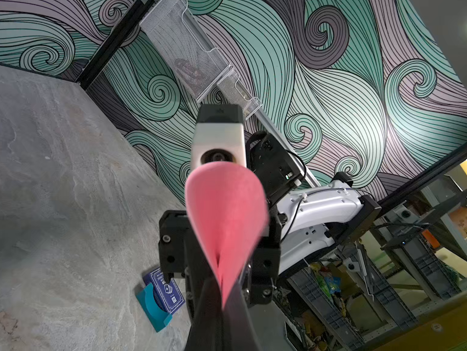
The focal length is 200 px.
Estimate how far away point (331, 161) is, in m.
0.737
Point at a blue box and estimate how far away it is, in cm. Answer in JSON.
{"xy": [169, 298], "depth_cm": 42.0}
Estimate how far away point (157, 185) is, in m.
0.700
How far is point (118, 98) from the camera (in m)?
0.761
